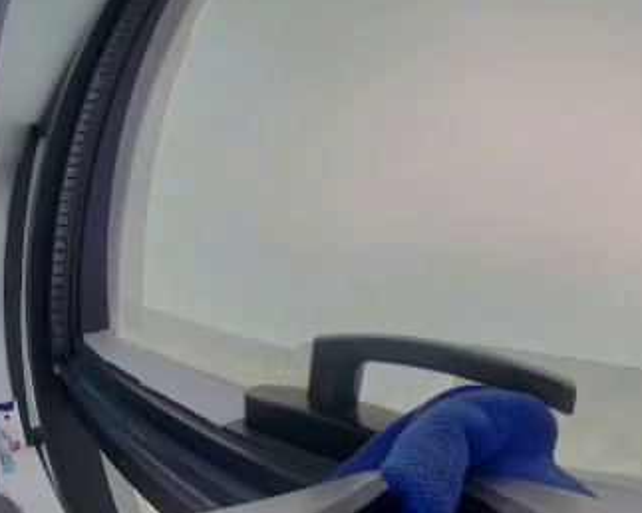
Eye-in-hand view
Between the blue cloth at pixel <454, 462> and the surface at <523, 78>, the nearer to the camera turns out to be the blue cloth at pixel <454, 462>.
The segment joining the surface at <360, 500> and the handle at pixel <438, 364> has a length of 6.3 cm.
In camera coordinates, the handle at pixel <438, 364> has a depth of 11.0 cm.
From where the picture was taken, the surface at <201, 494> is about 12.7 cm away.
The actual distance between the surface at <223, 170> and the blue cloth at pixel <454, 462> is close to 27.2 cm.
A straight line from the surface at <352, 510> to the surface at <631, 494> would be 13.2 cm long.
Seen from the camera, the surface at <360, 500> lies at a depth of 6.6 cm.
